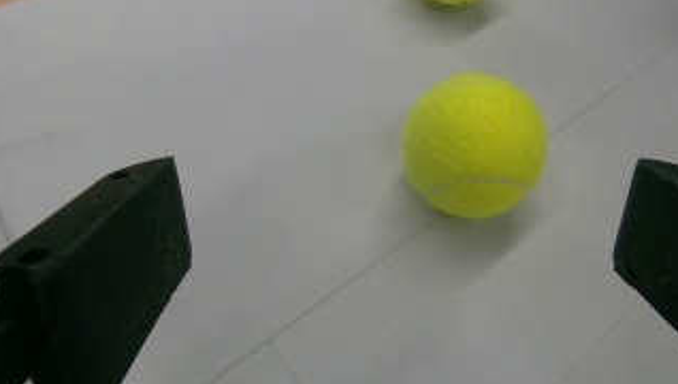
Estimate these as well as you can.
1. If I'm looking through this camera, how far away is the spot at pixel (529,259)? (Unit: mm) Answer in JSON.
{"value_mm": 214}
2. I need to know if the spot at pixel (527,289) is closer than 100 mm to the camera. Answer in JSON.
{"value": false}
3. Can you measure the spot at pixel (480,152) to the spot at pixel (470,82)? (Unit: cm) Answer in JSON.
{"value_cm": 3.3}
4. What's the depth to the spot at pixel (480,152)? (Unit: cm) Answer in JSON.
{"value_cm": 18.5}
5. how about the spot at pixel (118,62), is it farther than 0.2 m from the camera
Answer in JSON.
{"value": true}
